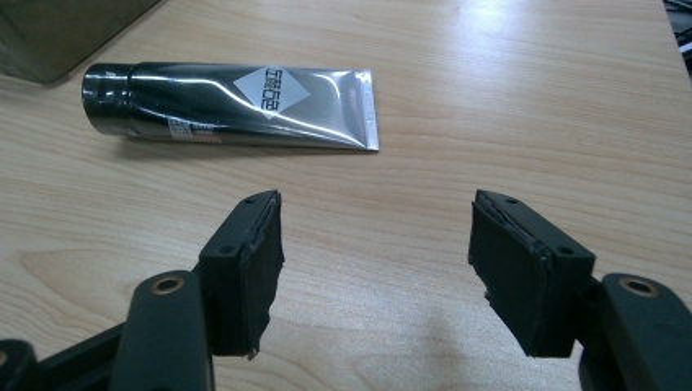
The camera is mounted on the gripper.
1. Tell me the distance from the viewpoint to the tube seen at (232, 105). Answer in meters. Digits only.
0.178
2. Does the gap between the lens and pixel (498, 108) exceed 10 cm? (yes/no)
Yes.
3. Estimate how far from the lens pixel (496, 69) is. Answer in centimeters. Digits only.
21.7
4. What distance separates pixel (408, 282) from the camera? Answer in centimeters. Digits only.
14.2
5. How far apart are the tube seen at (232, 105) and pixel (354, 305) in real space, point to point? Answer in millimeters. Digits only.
115
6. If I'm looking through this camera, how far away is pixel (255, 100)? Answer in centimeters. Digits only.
18.0
